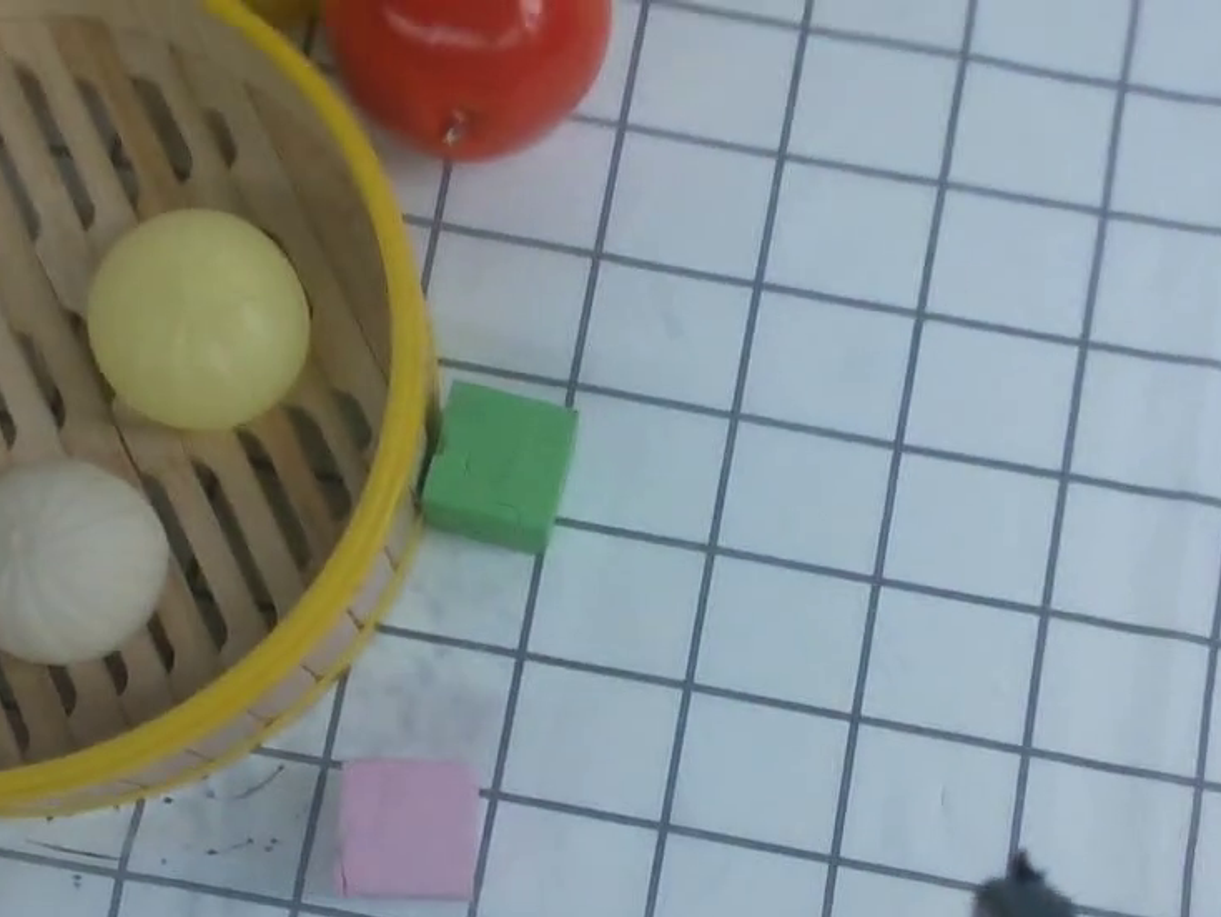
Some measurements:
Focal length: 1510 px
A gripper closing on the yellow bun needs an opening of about 55 mm.
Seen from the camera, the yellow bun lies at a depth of 381 mm.
